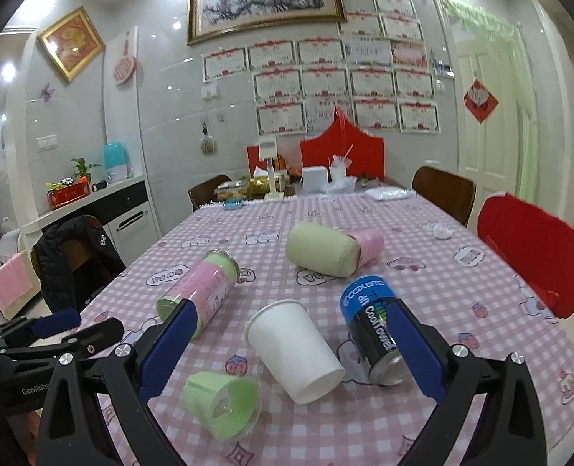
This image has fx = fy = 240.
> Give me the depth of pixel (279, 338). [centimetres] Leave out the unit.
20
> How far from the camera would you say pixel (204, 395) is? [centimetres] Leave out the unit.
14
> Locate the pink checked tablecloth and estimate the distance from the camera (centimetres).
(426, 276), 34 centimeters
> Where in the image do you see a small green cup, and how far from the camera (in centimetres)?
(223, 403), 15 centimeters
